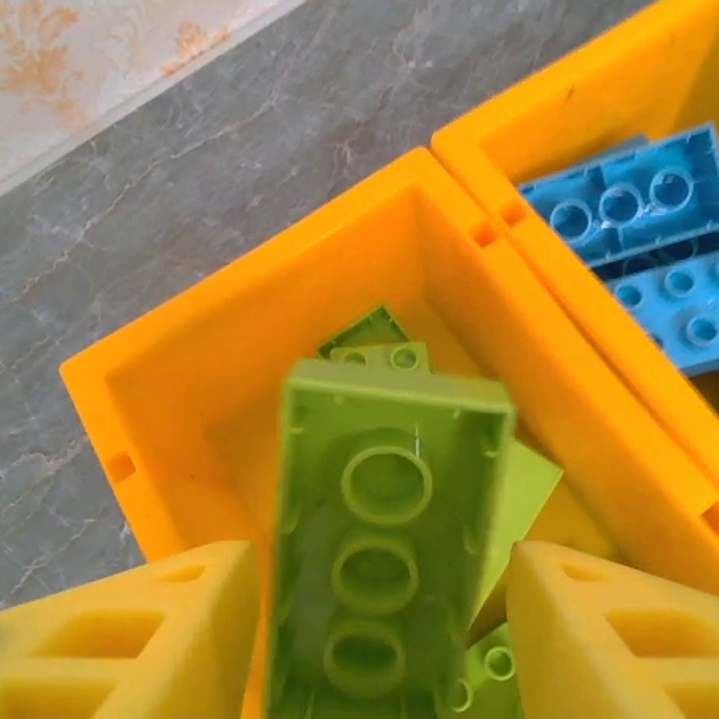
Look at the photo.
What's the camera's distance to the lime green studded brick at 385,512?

Around 9.2 cm.

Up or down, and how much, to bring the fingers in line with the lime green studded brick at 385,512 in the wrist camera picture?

0.9 cm up.

